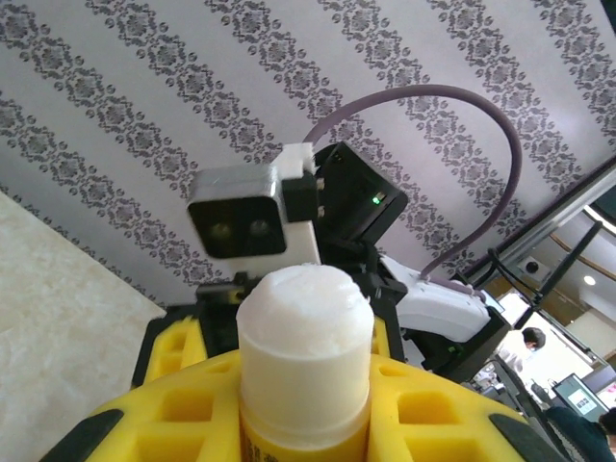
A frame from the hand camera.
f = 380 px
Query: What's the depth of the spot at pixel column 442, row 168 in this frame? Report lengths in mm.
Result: Estimated at 731 mm.
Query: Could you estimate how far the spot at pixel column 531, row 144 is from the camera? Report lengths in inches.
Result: 28.6 in or so.
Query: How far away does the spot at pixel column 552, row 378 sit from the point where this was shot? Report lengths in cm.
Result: About 325.0 cm from the camera.
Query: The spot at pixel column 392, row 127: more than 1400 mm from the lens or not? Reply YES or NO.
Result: NO
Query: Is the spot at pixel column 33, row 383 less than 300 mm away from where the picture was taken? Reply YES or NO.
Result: NO
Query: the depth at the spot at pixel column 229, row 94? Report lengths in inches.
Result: It's 25.4 in away.
